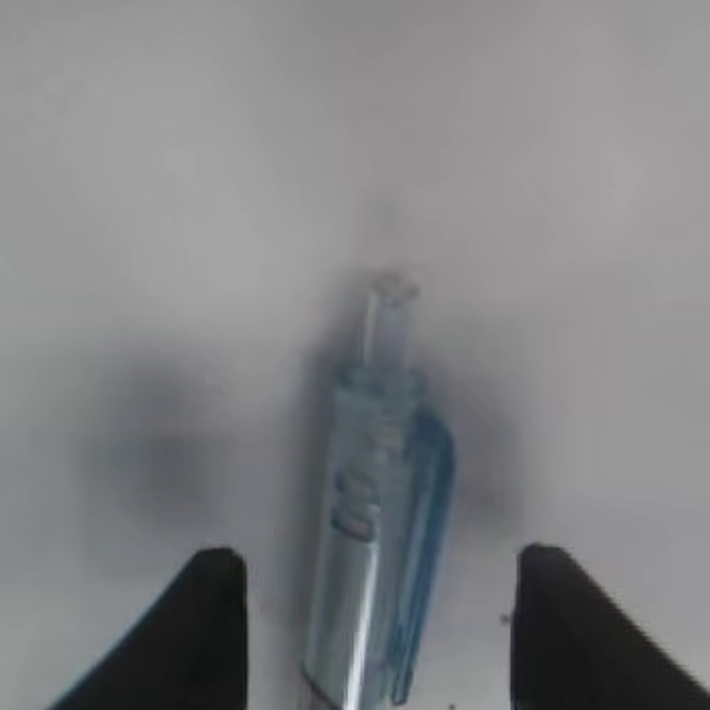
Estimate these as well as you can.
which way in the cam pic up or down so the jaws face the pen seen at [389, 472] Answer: Nudge it up.
